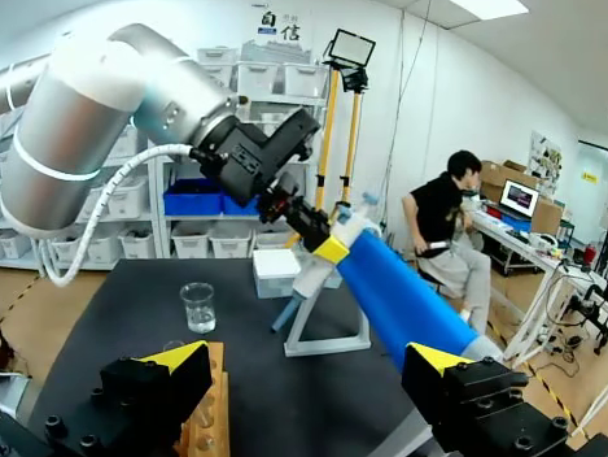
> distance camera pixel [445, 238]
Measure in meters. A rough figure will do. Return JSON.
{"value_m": 1.5}
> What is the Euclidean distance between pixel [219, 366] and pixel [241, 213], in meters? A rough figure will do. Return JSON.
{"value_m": 1.6}
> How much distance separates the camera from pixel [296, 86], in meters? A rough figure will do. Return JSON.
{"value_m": 1.7}
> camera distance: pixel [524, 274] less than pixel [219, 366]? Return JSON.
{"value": false}
